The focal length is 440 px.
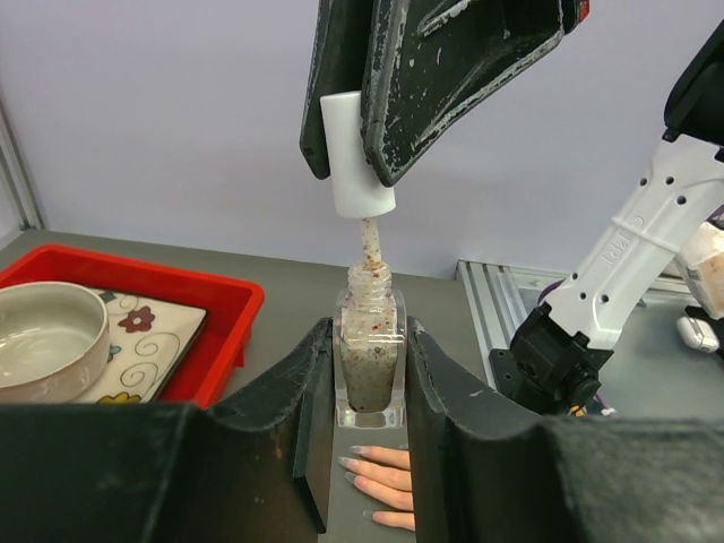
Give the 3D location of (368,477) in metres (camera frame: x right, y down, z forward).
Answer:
(0.000, 0.200, 0.429)

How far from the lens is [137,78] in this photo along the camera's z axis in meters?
0.61

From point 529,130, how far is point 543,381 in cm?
37.6

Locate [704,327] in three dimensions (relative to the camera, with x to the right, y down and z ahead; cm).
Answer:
(51.0, 8.4, 66.2)

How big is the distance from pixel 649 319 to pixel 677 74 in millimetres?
364

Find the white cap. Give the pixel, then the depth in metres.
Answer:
(358, 152), 0.106 metres

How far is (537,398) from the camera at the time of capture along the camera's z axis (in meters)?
0.47

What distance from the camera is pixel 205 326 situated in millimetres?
538

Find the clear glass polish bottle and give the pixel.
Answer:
(370, 379)

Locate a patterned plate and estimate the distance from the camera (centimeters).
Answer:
[147, 345], 49.9 centimeters

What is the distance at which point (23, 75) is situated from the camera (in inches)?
23.98

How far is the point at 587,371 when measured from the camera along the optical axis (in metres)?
0.42

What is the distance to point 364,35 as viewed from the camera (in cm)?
10.4

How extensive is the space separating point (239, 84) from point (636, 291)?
54.7 centimetres

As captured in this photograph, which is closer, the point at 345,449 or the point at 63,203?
the point at 345,449

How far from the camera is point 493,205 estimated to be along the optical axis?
2.311ft

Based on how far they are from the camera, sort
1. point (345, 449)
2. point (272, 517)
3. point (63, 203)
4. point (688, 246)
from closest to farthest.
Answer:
point (272, 517) → point (345, 449) → point (688, 246) → point (63, 203)

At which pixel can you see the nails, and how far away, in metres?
[346, 464], 0.442 metres

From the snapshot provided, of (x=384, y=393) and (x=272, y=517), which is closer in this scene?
(x=272, y=517)

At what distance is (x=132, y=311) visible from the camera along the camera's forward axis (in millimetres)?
534

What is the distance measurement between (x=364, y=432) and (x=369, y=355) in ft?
1.29

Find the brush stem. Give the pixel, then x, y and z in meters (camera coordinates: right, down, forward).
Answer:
(368, 241), at (0.000, -0.008, 0.118)
